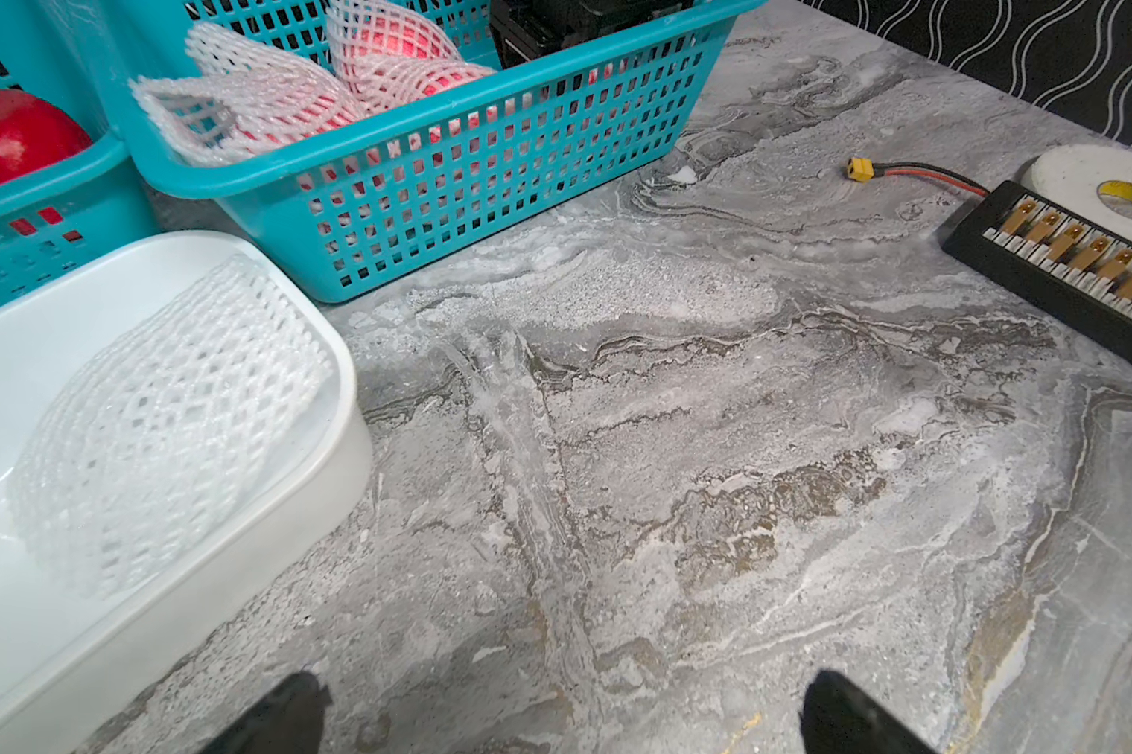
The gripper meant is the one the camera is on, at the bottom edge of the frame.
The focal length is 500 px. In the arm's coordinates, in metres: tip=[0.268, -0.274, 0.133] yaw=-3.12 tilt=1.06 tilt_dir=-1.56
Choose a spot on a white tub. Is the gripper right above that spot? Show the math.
White tub: at (0, 665)
Spot straight below the gripper: (563, 743)
Offset right in the picture: about -0.234 m
Offset up in the picture: about 0.025 m
Picture right, in the arm's axes = (cos(yaw), sin(yaw)) = (cos(-3.12), sin(-3.12)) = (-1.000, -0.022)
Picture up, in the arm's axes = (-sin(yaw), cos(yaw)) = (0.022, -1.000)
Move = offset right * picture right + offset up * picture up = -0.234 * (-1.000, -0.022) + 0.025 * (0.022, -1.000) = (0.235, -0.020) m
New position = tip + move = (0.268, -0.274) + (0.235, -0.020) = (0.503, -0.294) m
Distance to move = sqrt(0.235^2 + (-0.020)^2) = 0.236 m
Lined up (within 0.02 m)? 0.236 >= 0.02, so no
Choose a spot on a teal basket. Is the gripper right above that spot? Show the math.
Teal basket: at (382, 193)
Spot straight below the gripper: (563, 743)
Offset right in the picture: about -0.092 m
Offset up in the picture: about 0.218 m
Picture right, in the arm's axes = (cos(yaw), sin(yaw)) = (cos(-3.12), sin(-3.12)) = (-1.000, -0.022)
Picture up, in the arm's axes = (-sin(yaw), cos(yaw)) = (0.022, -1.000)
Move = offset right * picture right + offset up * picture up = -0.092 * (-1.000, -0.022) + 0.218 * (0.022, -1.000) = (0.097, -0.216) m
New position = tip + move = (0.268, -0.274) + (0.097, -0.216) = (0.365, -0.490) m
Distance to move = sqrt(0.097^2 + (-0.216)^2) = 0.237 m
Lined up (within 0.02 m)? 0.237 >= 0.02, so no
